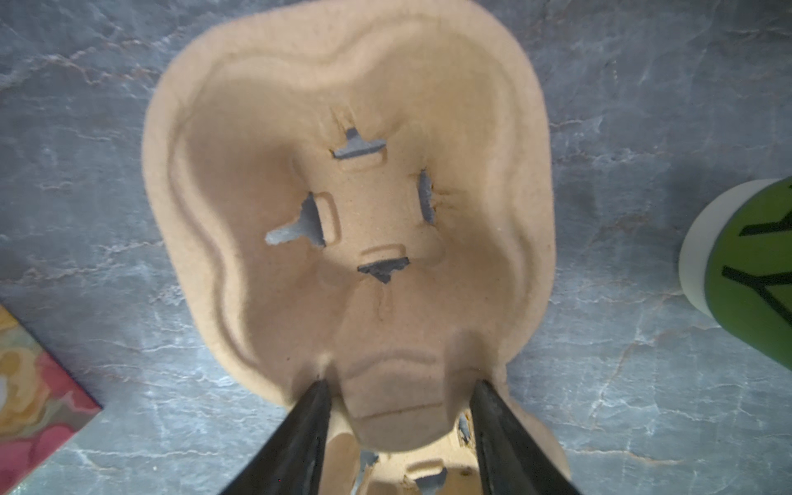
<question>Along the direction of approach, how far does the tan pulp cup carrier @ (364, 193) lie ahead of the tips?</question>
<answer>The tan pulp cup carrier @ (364, 193) is 2 inches ahead.</answer>
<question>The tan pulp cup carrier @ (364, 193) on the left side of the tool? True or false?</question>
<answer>True</answer>
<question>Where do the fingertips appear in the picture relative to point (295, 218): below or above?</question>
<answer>The fingertips appear below point (295, 218) in the picture.</answer>
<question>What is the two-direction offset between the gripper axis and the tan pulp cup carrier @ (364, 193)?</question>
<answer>Aligning the claw with the tan pulp cup carrier @ (364, 193) in the gripper's frame takes 1 inch left and 2 inches up.</answer>
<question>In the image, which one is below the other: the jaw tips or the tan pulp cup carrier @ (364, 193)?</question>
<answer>The jaw tips appear below the tan pulp cup carrier @ (364, 193) in the image.</answer>
